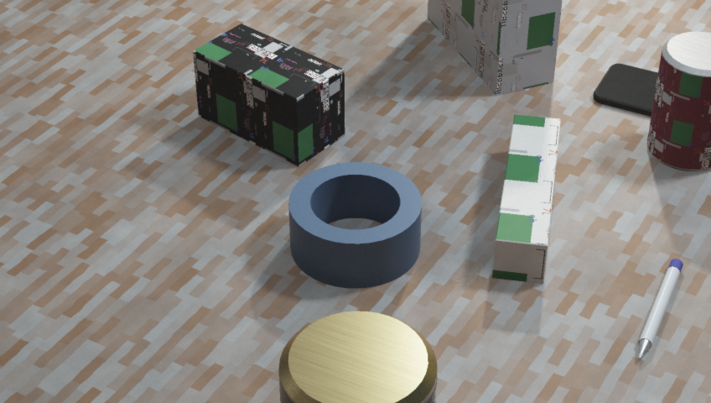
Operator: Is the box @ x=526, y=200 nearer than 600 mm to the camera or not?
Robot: no
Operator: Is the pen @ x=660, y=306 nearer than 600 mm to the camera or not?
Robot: no
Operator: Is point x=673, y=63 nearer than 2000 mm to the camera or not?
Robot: yes
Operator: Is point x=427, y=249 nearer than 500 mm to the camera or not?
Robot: no
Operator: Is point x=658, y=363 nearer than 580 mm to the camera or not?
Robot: no
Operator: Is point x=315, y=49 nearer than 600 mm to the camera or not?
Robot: no
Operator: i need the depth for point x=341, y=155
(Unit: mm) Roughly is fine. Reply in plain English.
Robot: The image puts point x=341, y=155 at a depth of 1251 mm.
